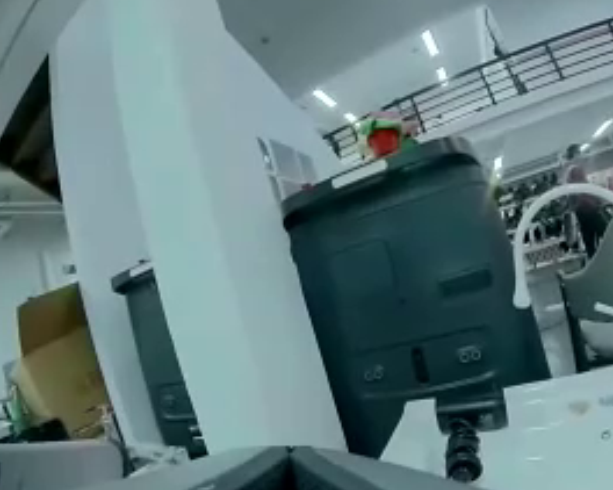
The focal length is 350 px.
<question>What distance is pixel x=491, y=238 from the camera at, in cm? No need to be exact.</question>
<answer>75 centimeters</answer>
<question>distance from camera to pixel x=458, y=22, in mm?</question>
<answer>5239 millimeters</answer>
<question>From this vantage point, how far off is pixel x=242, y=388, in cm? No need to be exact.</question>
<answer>64 centimeters</answer>
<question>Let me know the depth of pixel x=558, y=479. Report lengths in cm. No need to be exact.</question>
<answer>36 centimeters</answer>
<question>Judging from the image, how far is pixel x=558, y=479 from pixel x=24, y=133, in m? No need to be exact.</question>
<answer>3.32 meters</answer>
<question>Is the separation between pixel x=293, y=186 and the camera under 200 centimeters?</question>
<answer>nope</answer>
